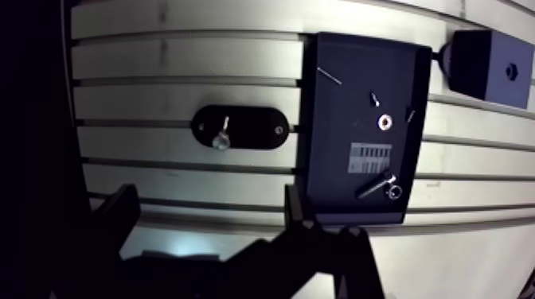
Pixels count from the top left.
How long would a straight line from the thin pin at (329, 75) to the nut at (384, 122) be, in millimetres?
83 mm
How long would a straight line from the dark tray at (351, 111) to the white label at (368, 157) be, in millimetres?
58 mm
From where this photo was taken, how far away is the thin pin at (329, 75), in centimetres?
30 cm
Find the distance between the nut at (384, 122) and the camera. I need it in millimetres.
320 mm
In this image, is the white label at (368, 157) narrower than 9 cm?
yes
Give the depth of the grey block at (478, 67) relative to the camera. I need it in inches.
10 in
